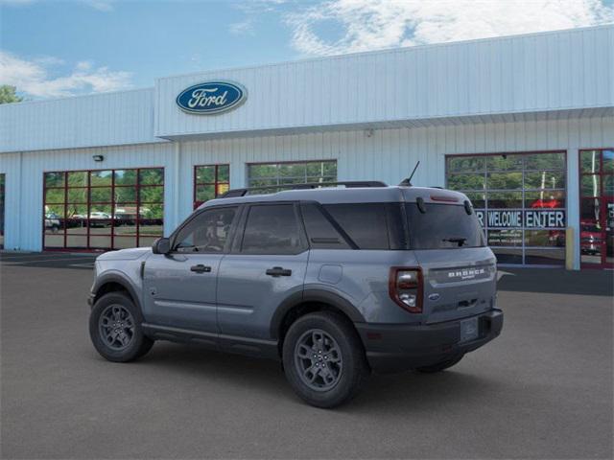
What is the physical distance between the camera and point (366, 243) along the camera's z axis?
4617 mm

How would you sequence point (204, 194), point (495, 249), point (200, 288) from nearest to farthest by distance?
1. point (200, 288)
2. point (495, 249)
3. point (204, 194)

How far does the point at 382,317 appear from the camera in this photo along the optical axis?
4402mm

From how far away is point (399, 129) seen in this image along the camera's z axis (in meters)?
18.9

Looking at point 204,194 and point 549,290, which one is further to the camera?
point 204,194

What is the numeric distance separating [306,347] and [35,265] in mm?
15968

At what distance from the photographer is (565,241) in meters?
17.3

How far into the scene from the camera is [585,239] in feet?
56.3

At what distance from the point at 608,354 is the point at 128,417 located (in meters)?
5.28

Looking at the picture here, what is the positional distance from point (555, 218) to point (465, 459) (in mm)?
15465

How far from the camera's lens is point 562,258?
1747cm

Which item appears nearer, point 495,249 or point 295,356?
point 295,356

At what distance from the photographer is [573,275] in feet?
50.4

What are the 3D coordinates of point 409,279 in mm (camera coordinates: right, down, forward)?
(774, 374, 4359)

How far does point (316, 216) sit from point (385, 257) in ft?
2.75

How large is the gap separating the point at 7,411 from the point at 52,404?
0.33 meters

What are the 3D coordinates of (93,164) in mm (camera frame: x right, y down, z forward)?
(-9189, -2829, 24766)

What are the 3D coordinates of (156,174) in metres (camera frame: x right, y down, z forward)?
(-6.04, -2.22, 23.14)

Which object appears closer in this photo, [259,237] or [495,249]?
[259,237]

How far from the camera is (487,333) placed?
16.5 feet

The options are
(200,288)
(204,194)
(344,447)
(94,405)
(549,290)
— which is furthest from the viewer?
(204,194)

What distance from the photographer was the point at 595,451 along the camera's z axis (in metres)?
3.83

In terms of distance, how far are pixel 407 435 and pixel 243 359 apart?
2692 mm
